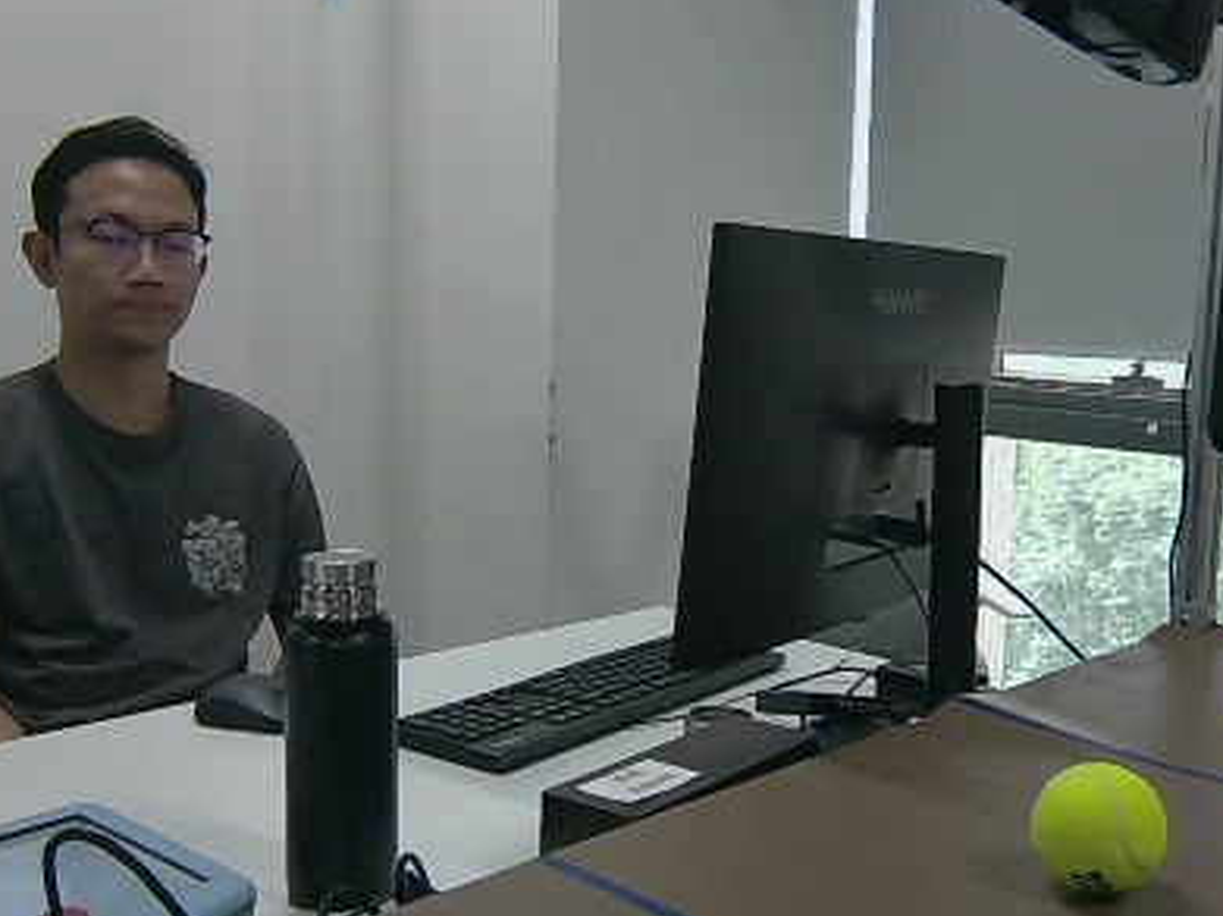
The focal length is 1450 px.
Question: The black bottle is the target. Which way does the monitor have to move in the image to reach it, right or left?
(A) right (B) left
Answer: (B)

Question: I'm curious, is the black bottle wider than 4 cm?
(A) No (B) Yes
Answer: (B)

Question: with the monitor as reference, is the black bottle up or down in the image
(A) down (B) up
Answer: (A)

